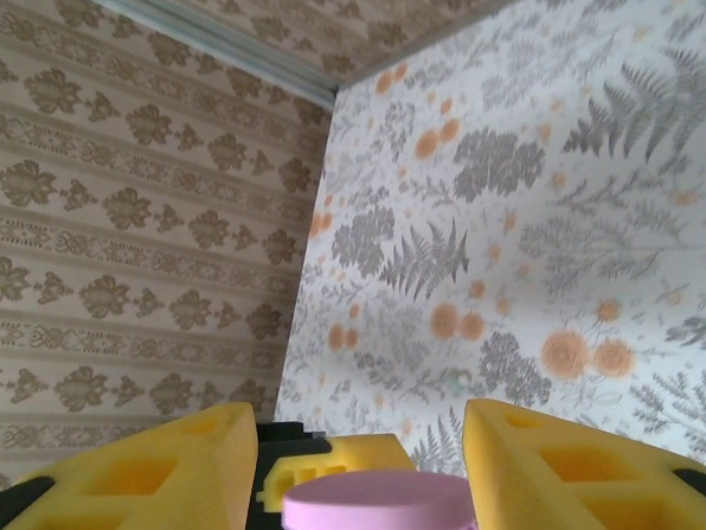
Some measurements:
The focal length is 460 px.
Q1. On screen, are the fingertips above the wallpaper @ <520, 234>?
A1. No.

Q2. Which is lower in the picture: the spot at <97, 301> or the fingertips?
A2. The fingertips are lower in the picture.

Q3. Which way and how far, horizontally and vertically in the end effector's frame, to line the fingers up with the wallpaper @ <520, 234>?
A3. The gripper should go 16.9 centimeters to the right and 11.5 centimeters down.

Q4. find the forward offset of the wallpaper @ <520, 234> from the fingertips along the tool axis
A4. Roughly 35.5 centimeters.

